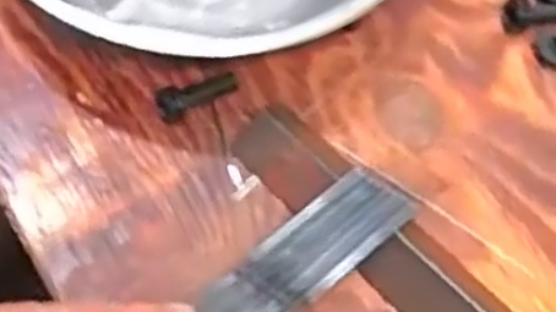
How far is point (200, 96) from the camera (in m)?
0.417
